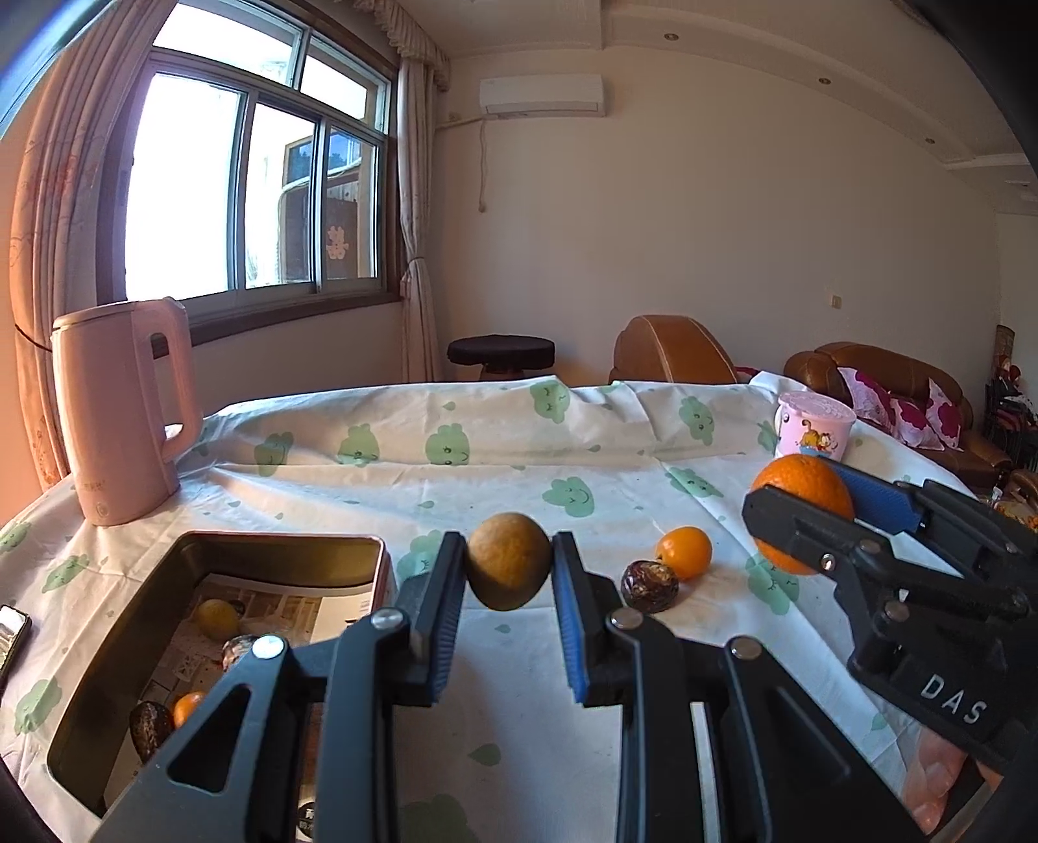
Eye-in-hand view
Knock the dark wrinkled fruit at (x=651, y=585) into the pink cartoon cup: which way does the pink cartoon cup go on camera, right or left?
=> Right.
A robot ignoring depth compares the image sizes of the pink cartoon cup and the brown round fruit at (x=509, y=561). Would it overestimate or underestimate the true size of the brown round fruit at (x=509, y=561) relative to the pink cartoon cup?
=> Overestimate.
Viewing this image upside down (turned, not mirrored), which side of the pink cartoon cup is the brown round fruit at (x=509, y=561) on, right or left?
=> Right.
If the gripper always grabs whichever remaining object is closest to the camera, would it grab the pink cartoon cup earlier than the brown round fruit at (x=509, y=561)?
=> No.
